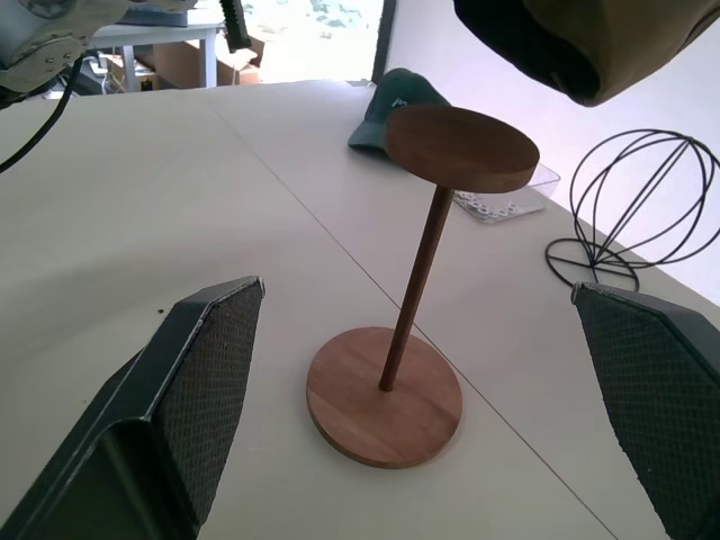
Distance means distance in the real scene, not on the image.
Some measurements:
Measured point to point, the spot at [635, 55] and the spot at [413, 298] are 191 millimeters apart.
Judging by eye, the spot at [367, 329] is 449 millimeters from the camera.
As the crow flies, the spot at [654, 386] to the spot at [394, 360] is 302 millimeters.
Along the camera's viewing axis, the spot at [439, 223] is 282 millimeters out.
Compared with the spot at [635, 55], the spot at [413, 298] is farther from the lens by 109 millimeters.
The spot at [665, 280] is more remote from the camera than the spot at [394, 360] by 229 millimeters.
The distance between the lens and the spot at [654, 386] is 74 millimeters.
